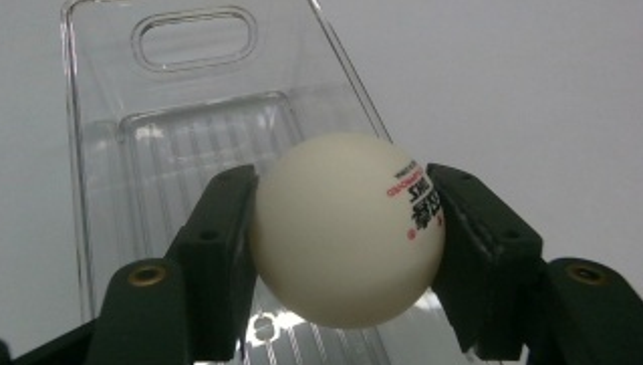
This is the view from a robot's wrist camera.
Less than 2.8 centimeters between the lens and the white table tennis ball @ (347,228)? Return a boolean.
false
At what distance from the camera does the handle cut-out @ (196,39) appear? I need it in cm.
Roughly 25.9 centimeters.
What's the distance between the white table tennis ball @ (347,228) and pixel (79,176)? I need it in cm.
Estimated: 9.6 centimeters.
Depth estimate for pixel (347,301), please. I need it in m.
Approximately 0.072 meters.
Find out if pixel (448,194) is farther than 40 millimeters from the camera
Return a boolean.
true
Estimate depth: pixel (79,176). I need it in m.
Maybe 0.127 meters.
